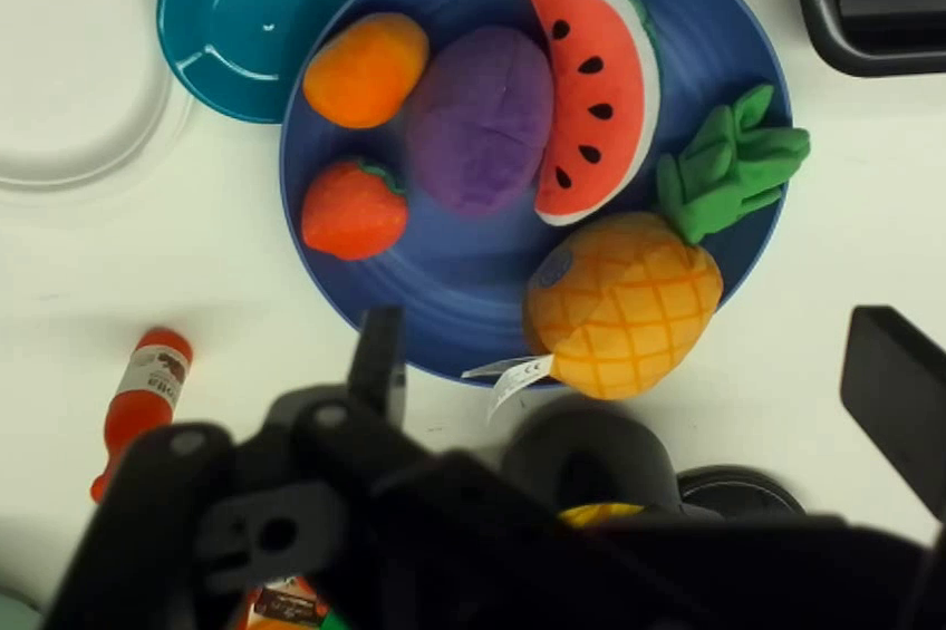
[request] How far is the purple plushie @ (478, 122) away from the blue plate @ (460, 290)? Tell me briefly.
[reply] I get 0.139 m.
[request] Can you tell me which is farther away, the blue plate or the small teal disc? Tell me briefly.
[reply] Looks like the blue plate.
[request] How wide must the gripper open to fit around the purple plushie? Tell me briefly.
[reply] Approximately 0.064 m.
[request] Compute the depth of the purple plushie in camera coordinates. Tell me briefly.
[reply] I'd estimate 0.354 m.
